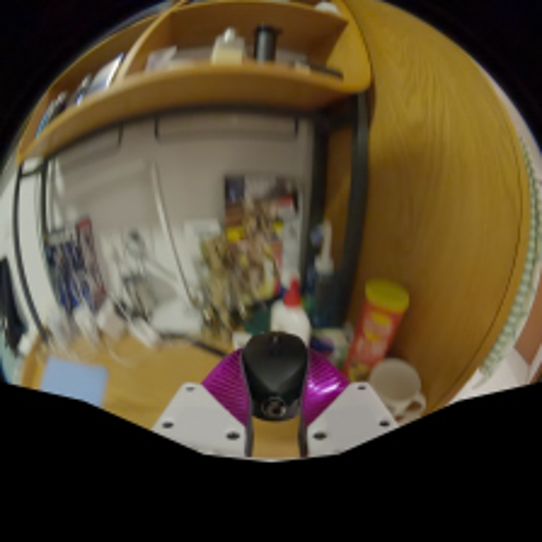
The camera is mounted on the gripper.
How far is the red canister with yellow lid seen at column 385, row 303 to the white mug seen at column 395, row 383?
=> About 15.4 cm.
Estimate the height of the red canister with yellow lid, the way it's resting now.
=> About 20.8 cm.
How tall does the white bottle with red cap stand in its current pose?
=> About 18.3 cm.
